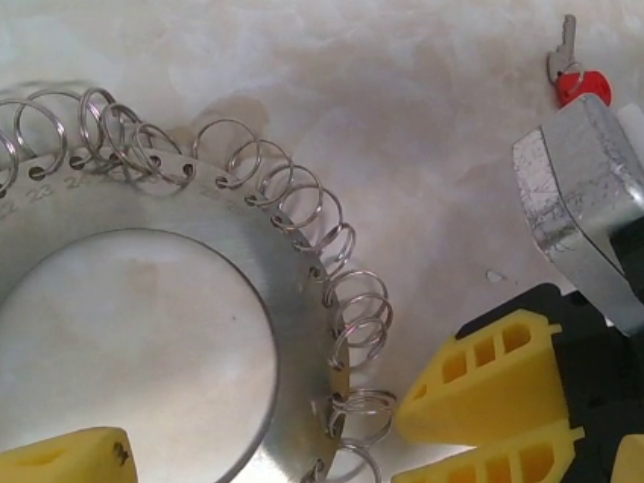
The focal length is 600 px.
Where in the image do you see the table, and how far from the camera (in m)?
[395,9], 0.264 m

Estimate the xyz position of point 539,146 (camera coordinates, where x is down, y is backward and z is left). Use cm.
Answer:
(-2.1, -13.1, -4.9)

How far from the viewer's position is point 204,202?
205 mm

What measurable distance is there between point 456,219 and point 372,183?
0.143 ft

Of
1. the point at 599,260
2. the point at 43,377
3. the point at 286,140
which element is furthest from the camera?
the point at 286,140

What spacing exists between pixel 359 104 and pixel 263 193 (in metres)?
0.060

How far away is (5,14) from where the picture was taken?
0.188 meters

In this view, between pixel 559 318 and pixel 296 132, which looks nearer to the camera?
pixel 559 318

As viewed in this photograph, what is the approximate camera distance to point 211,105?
21.3cm

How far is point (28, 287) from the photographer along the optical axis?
0.576 ft

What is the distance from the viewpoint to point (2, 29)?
187 mm

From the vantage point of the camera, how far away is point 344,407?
212 millimetres

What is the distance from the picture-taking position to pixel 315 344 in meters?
0.212

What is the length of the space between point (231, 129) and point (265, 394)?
0.092 meters

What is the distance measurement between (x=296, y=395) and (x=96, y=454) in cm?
12.3

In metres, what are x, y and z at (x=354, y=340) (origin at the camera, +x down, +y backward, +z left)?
(0.037, -0.220, -0.012)

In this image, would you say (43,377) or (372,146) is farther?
(372,146)

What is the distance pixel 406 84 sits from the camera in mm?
258

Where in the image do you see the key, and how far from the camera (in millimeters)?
[577, 81], 307 millimeters
